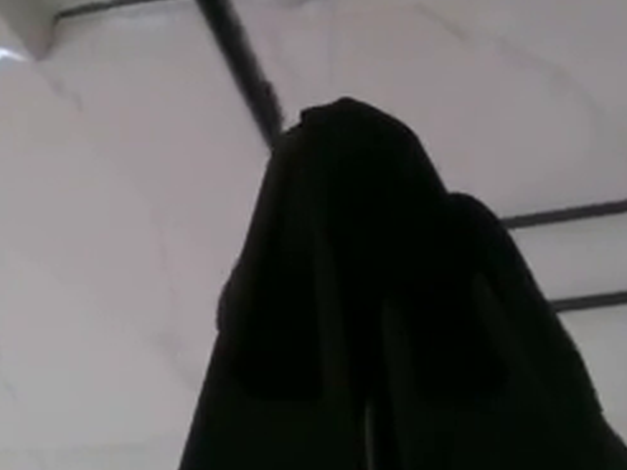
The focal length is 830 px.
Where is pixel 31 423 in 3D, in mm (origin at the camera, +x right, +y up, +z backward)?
(-448, -297, -1312)

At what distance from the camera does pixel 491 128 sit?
1.388 meters

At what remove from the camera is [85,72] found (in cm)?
162.5

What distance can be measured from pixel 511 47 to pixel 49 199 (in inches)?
34.66

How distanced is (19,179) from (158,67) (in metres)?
0.345

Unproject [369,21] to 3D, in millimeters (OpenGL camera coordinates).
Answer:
(104, 405, -1541)

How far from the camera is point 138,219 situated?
1.444 m

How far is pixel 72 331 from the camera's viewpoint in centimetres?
137.2

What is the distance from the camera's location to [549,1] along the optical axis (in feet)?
4.838

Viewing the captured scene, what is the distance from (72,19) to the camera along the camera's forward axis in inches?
66.88

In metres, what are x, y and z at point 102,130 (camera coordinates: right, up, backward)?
(-0.404, 0.200, -1.547)

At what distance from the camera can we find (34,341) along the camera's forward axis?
137.6 cm

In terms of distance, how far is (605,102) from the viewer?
136.3 cm

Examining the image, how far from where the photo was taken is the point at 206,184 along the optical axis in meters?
1.450

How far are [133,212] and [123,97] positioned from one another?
26.2 cm
